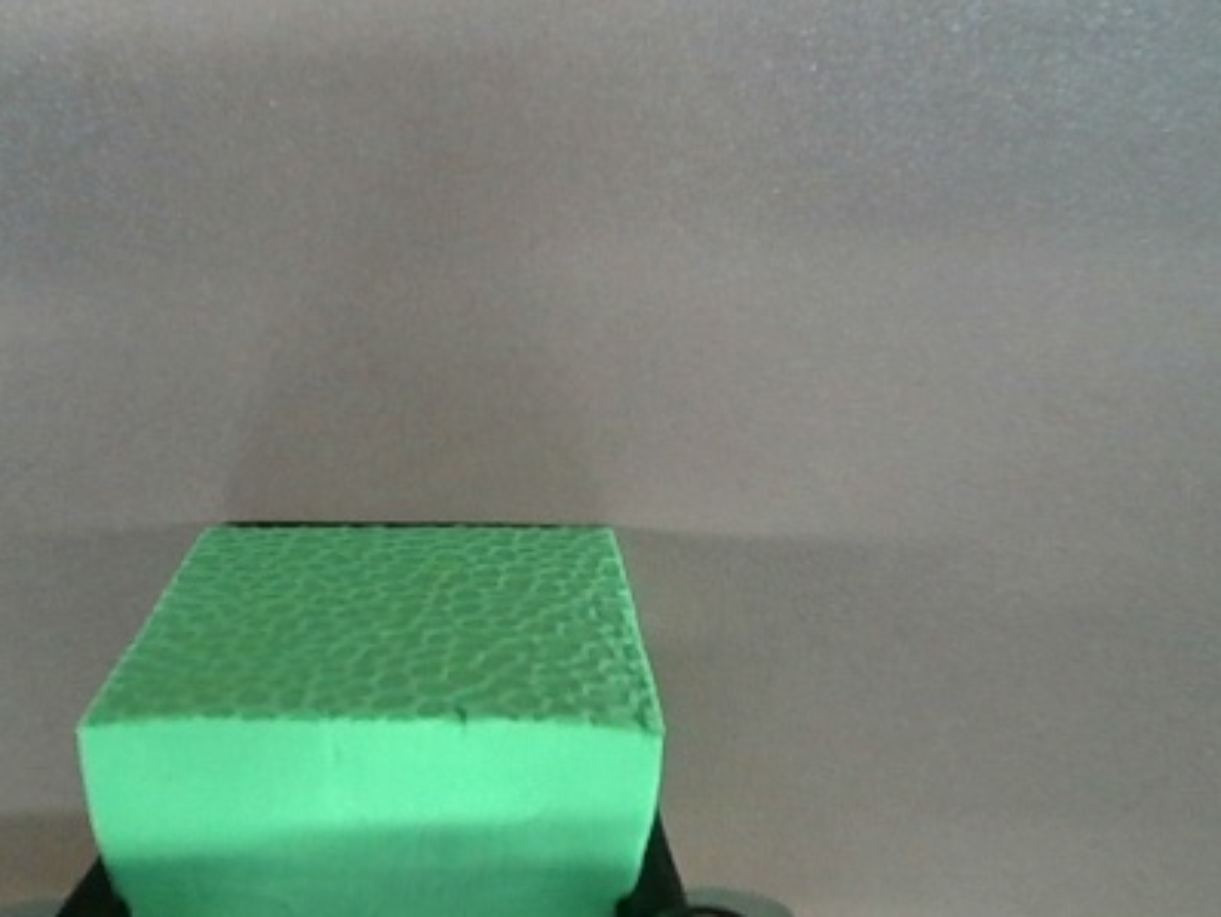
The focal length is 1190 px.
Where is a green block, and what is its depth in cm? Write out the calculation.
Pixel: (375, 743)
Edge pixels: (93, 826), (648, 826)
Apparent size = 648 - 93 = 555 px
Physical size ≈ 5.7 cm
Depth = focal length * physical size / apparent size = 1190 * 5.7 / 555 = 12.2 cm
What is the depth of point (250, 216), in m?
0.164
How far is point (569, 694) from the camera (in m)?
0.124
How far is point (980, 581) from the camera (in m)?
0.172
